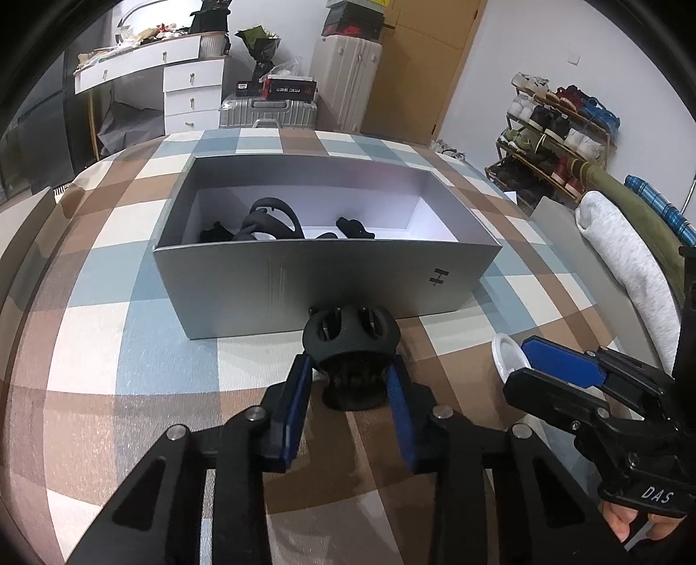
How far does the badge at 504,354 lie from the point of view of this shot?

11.8 cm

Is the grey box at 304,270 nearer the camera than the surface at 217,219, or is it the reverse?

The grey box at 304,270

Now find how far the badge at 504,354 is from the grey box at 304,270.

10.7 cm

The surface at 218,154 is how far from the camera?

27.9 cm

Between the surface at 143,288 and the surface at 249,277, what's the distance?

9.8 cm

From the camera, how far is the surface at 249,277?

10.7 cm

